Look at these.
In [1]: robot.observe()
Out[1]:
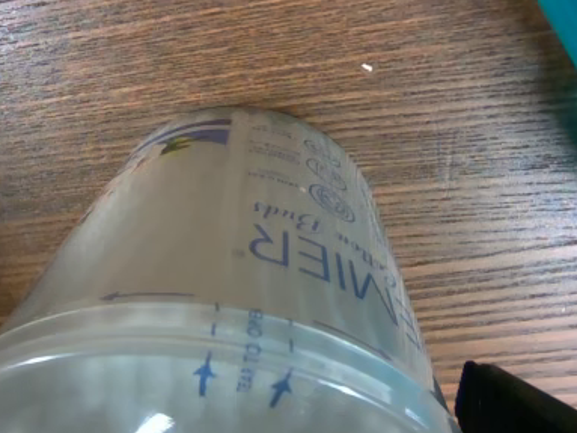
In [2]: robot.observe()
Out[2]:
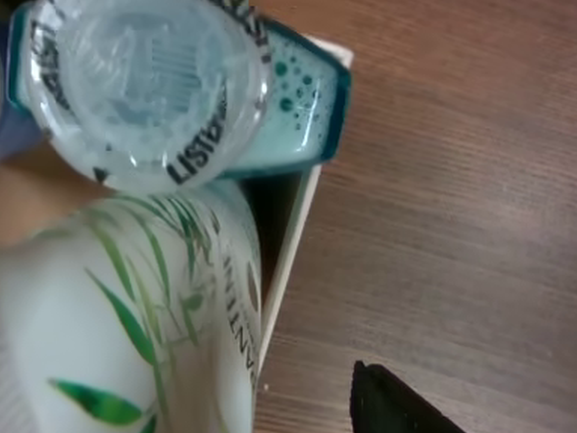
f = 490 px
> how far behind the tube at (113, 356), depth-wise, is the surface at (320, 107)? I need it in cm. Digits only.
4.6
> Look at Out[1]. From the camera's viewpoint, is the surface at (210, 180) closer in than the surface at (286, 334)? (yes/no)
No
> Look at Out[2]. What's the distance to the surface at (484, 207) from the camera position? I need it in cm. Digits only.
26.1
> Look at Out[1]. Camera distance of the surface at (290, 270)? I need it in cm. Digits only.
7.0
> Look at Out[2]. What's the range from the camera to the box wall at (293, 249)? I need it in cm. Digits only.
14.6
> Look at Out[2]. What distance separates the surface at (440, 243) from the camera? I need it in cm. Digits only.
26.3
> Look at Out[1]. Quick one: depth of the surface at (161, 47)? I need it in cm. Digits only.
11.0
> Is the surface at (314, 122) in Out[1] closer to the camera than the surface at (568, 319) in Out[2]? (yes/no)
Yes
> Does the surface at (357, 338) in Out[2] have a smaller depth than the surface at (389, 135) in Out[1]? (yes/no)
No
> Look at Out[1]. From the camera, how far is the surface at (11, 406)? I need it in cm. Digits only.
5.8
